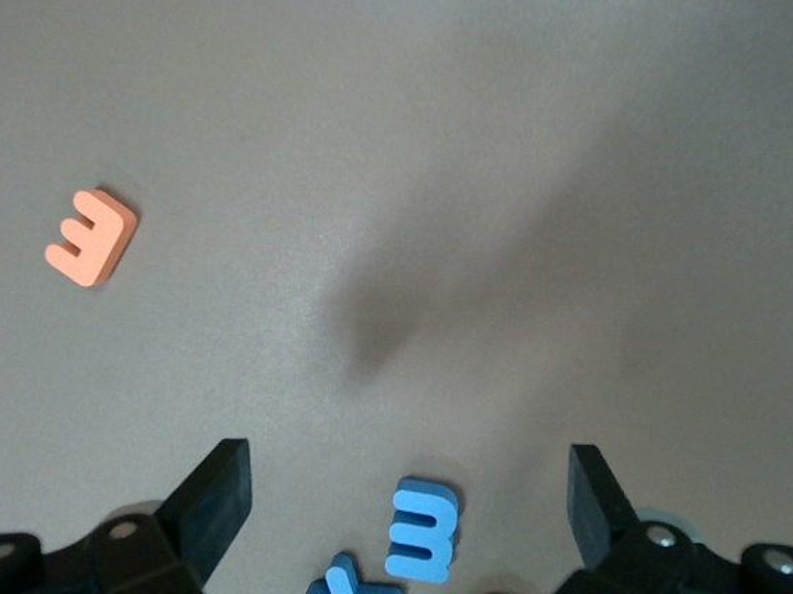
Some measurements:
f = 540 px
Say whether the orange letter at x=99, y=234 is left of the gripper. yep
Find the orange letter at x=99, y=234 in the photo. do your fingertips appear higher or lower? lower
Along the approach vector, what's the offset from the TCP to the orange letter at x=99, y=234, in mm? approx. 29 millimetres
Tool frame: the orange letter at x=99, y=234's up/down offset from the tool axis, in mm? up: 71 millimetres
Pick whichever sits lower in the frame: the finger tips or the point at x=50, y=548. the point at x=50, y=548
